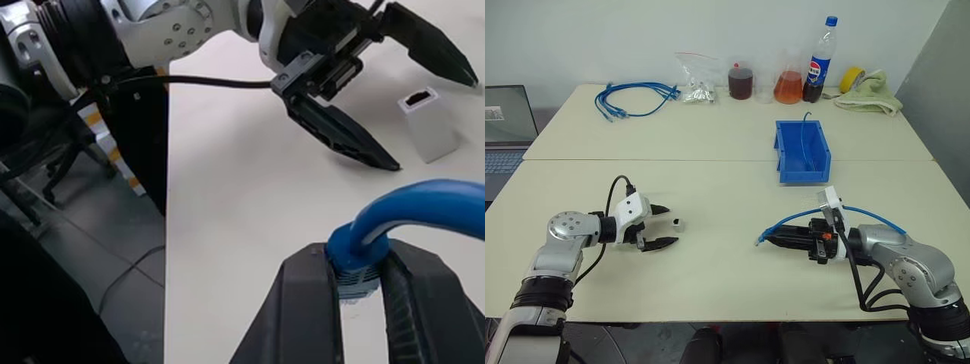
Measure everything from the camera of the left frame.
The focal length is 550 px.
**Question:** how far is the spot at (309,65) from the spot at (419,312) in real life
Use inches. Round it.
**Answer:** Approximately 10 inches.

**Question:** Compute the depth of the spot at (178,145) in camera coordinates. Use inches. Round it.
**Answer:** Approximately 18 inches.

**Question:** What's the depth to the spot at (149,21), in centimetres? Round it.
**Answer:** It's 34 centimetres away.

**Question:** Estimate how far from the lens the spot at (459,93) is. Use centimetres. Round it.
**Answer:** The camera is 33 centimetres from the spot at (459,93).

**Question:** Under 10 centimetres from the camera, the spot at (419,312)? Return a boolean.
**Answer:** true

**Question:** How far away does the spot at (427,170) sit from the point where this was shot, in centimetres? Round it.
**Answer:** Roughly 28 centimetres.

